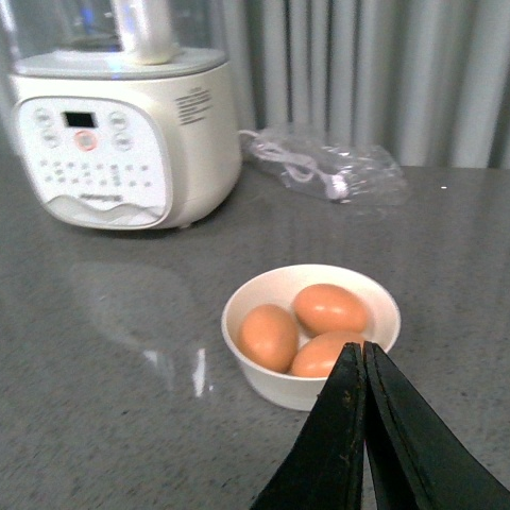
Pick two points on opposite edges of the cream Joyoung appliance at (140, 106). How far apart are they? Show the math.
Actual size ≈ 21.5 cm
Edges: (14, 123), (230, 94)
Size in pixels = sqrt((230 - 14)^2 + (123 - 94)^2) = 218 px
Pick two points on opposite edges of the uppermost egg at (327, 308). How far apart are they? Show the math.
Actual size ≈ 5.2 cm
Edges: (295, 310), (365, 306)
Size in pixels = sqrt((365 - 295)^2 + (310 - 306)^2) = 70 px
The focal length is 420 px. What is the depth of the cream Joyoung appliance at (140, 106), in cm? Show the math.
Distance = focal length * actual size / size in pixels = 420 * 21.5 / 218 = 41.4 cm
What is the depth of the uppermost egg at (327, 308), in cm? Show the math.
Distance = focal length * actual size / size in pixels = 420 * 5.2 / 70 = 31.2 cm
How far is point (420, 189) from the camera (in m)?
0.604
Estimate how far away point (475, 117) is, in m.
0.646
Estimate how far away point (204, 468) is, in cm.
24.4
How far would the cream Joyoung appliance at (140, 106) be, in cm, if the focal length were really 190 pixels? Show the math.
Distance = focal length * actual size / size in pixels = 190 * 21.5 / 218 = 18.7 cm
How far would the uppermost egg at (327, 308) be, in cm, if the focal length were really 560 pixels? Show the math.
Distance = focal length * actual size / size in pixels = 560 * 5.2 / 70 = 41.6 cm
